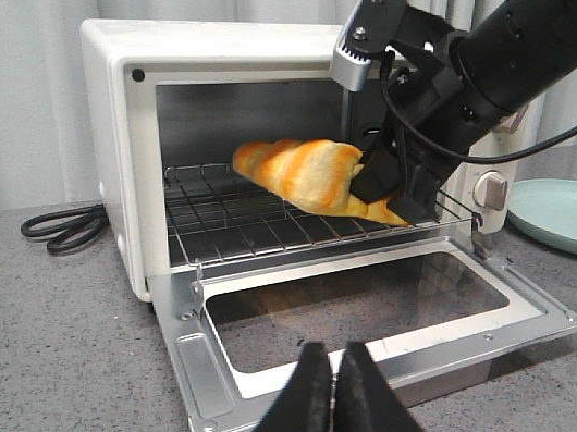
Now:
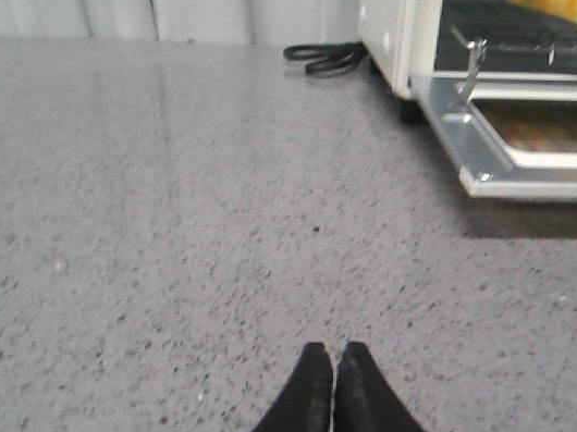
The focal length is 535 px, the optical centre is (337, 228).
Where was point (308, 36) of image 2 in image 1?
[52, 193]
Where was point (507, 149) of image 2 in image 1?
[235, 376]
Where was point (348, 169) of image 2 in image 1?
[91, 403]
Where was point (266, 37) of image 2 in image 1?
[1, 201]
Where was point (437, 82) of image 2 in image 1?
[174, 280]
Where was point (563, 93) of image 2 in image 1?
[291, 268]
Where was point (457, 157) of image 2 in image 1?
[186, 401]
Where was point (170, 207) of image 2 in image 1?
out of view
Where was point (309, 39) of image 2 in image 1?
[54, 196]
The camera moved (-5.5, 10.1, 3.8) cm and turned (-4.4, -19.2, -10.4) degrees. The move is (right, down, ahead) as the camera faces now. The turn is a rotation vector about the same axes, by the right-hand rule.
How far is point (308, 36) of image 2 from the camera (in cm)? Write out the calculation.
In image 1: (52, 193)
Lens distortion: small
Without the rotation = (52, 193) rotated by (4.4, 19.2, 10.4) degrees = (264, 126)
Shift in y = 126 − 36 = 90 px
Pixels from centre = 126 − 228 = -102 px
Depth = (focal length × move down − pixels from centre × move ahead) / shift = (535 × 10.1 − (-102) × 3.8) / 90 = (5403.5 − (-387.6)) / 90 = 5791.1 / 90 = 64.3 cm
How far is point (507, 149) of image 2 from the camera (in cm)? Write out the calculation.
In image 1: (235, 376)
Lens distortion: small
Without the rotation = (235, 376) rotated by (4.4, 19.2, 10.4) degrees = (395, 327)
Shift in y = 327 − 149 = 178 px
Pixels from centre = 327 − 228 = 99 px
Depth = (focal length × move down − pixels from centre × move ahead) / shift = (535 × 10.1 − 99 × 3.8) / 178 = (5403.5 − 376.2) / 178 = 5027.3 / 178 = 28.2 cm
